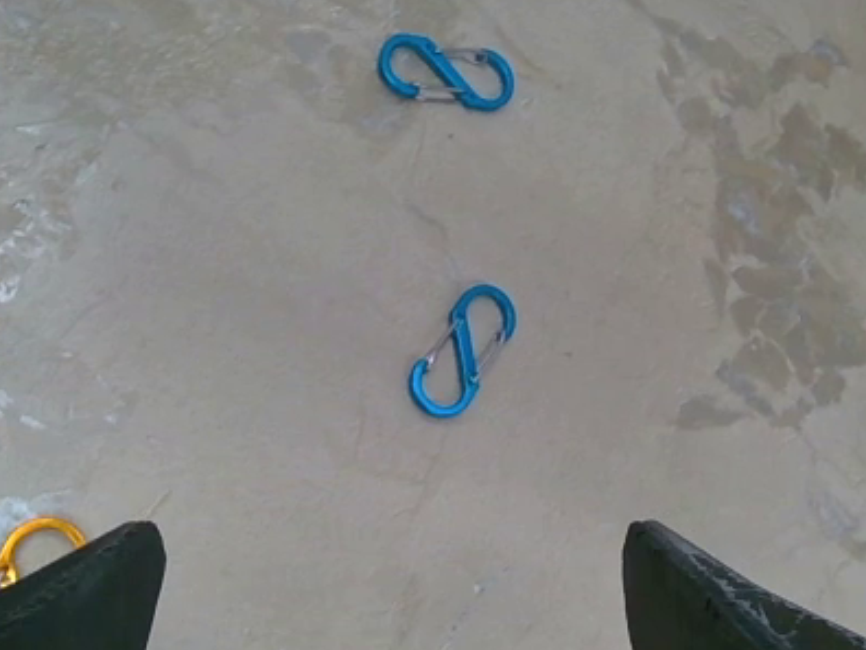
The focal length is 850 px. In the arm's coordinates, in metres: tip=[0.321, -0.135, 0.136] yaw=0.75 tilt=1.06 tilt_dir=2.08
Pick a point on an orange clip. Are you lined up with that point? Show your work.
Orange clip: pixel (33, 546)
Where the gripper would land, going straight down: (248, 546)
Error right in the picture: about -0.059 m
Error up in the picture: about -0.001 m
Picture right, in the arm's axes = (cos(yaw), sin(yaw)) = (cos(0.75), sin(0.75)) = (0.732, 0.682)
Picture up, in the arm's axes = (-sin(yaw), cos(yaw)) = (-0.682, 0.732)
Move = error right * picture right + error up * picture up = -0.059 * (0.732, 0.682) + (-0.001) * (-0.682, 0.732) = (-0.043, -0.041) m
Target = tip + move = (0.321, -0.135) + (-0.043, -0.041) = (0.278, -0.176) m
Length of the move = sqrt((-0.043)^2 + (-0.041)^2) = 0.059 m
Lined up (within 0.02 m)? 0.059 >= 0.02, so no
